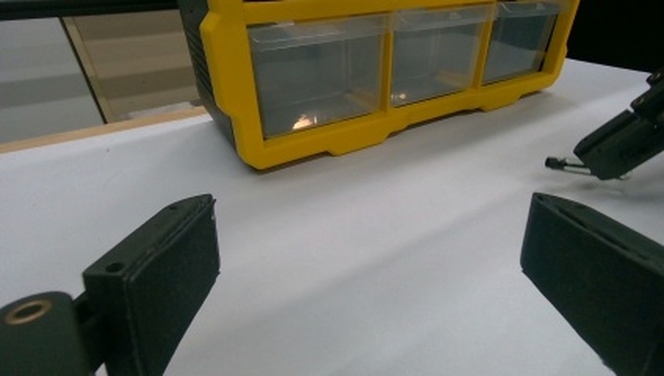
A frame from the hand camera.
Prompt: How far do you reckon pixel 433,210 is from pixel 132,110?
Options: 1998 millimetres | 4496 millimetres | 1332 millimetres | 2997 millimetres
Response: 1332 millimetres

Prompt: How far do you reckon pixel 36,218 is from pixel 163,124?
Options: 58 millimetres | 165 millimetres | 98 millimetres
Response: 165 millimetres

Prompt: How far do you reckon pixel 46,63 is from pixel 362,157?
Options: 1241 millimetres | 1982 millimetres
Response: 1241 millimetres

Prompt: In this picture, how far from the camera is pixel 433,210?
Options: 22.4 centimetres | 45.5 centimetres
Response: 22.4 centimetres

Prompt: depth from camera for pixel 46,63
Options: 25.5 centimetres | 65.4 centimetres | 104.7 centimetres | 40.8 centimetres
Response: 104.7 centimetres

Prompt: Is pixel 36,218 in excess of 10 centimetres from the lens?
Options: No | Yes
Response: Yes

